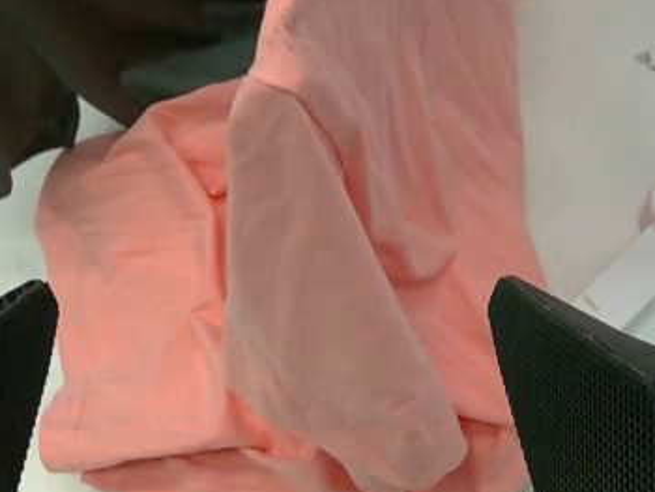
How distant is the salmon-pink soft cloth t-shirt @ [279, 255] from the gripper fingertips? No need to be exact. Spell it out.
Answer:
Nine centimetres
